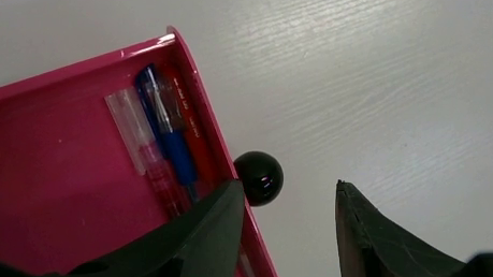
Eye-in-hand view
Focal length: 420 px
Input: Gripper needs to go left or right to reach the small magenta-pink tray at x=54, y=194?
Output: Left.
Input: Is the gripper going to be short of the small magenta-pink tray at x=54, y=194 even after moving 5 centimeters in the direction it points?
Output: No.
